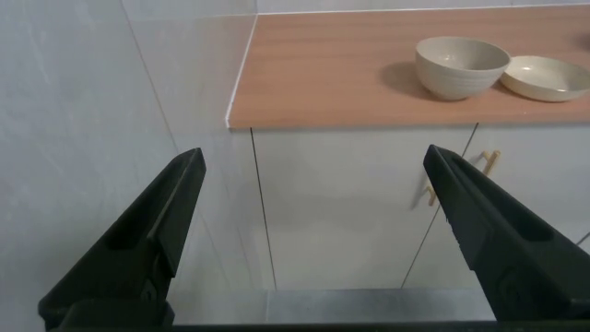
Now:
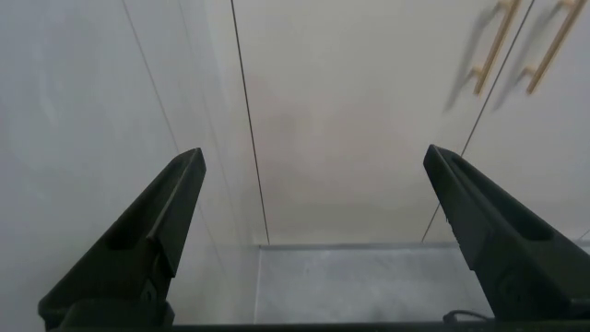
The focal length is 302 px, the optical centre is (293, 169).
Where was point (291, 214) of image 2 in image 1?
[294, 271]
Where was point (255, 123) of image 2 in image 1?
[268, 220]
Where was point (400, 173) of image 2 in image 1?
[379, 248]
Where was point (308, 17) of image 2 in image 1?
[307, 167]
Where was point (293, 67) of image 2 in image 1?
[296, 192]
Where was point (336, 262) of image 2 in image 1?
[331, 301]
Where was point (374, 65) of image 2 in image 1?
[355, 190]
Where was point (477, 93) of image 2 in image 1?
[430, 205]
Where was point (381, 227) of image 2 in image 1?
[366, 279]
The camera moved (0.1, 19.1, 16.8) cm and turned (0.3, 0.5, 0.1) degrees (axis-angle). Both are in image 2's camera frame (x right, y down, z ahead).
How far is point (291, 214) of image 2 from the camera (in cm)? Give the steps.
Match in image 1: (294, 271)
Lens distortion: small
Corrected for the turn = (294, 271) rotated by (-0.3, -0.5, -0.1) degrees = (292, 273)
Shift in y = 273 - 214 = 59 px
Pixels from centre = 273 - 169 = 104 px
Depth = (focal length * move down - pixels from centre * move ahead) / shift = (302 * 19.1 - 104 * 16.8) / 59 = (5768.2 - 1747.2) / 59 = 4021 / 59 = 68.2 cm
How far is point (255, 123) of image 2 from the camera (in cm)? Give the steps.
Match in image 1: (268, 220)
Lens distortion: small
Corrected for the turn = (268, 220) rotated by (-0.3, -0.5, -0.1) degrees = (265, 222)
Shift in y = 222 - 123 = 99 px
Pixels from centre = 222 - 169 = 53 px
Depth = (focal length * move down - pixels from centre * move ahead) / shift = (302 * 19.1 - 53 * 16.8) / 99 = (5768.2 - 890.4) / 99 = 4877.8 / 99 = 49.3 cm
